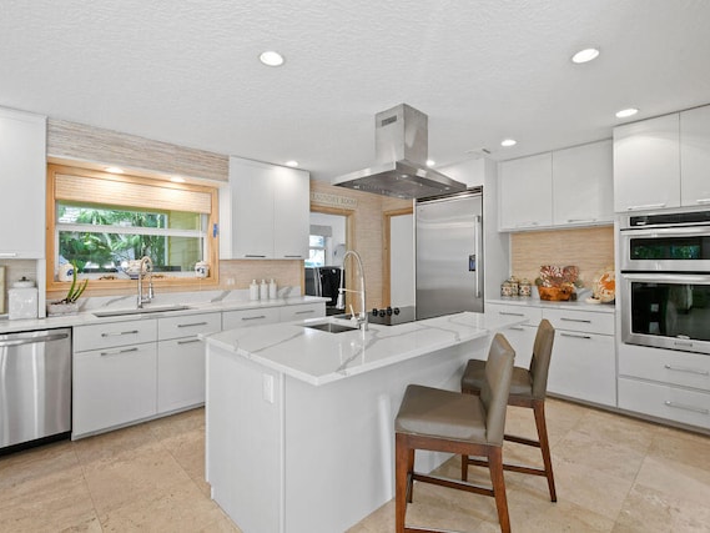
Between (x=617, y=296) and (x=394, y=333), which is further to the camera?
(x=617, y=296)

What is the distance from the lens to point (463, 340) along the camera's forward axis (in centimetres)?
196

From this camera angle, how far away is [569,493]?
2.10m

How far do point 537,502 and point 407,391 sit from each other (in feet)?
3.14

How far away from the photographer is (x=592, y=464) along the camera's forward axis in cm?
240

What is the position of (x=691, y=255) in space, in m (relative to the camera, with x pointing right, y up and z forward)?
(2.54, 0.08, 2.86)

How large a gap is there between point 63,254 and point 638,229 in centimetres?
492

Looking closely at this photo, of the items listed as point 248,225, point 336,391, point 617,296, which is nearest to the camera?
point 336,391

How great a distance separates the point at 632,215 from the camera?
316 centimetres

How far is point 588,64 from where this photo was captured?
7.12ft

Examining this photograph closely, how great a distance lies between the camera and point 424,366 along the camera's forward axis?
7.25 ft

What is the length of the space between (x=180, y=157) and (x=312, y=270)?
8.05ft

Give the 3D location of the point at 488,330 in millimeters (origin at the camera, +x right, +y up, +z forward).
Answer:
(759, -363, 2146)

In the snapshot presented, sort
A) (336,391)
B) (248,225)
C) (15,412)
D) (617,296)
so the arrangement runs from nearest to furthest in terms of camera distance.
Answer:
(336,391) < (15,412) < (617,296) < (248,225)

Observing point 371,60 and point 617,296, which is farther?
point 617,296

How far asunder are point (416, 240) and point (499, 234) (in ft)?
3.19

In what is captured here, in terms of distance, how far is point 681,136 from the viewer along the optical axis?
2869mm

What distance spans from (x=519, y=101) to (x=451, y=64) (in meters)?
0.80

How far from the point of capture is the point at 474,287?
13.5ft

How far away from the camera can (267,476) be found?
5.29ft

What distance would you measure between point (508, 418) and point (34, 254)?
3909 millimetres

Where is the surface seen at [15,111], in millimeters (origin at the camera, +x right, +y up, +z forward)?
(-2473, 1127, 2700)

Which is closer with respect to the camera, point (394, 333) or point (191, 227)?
point (394, 333)
